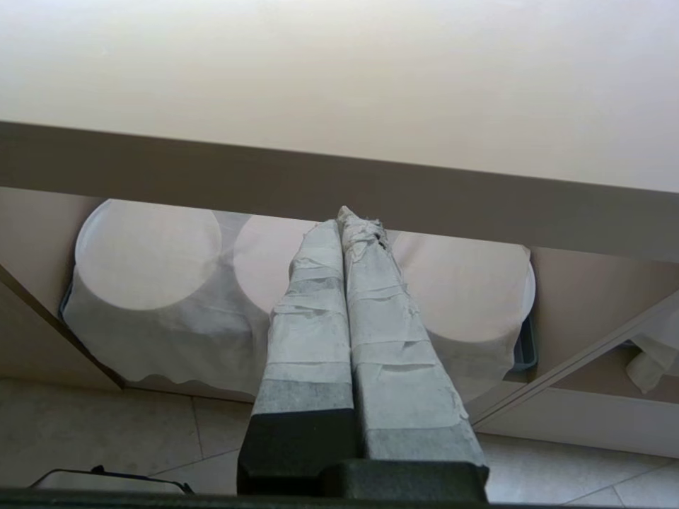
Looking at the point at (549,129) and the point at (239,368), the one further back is the point at (239,368).
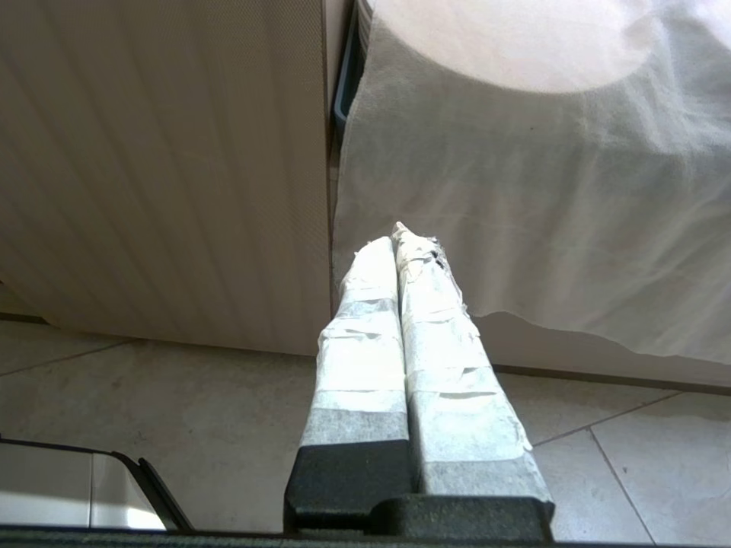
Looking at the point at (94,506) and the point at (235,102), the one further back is the point at (94,506).
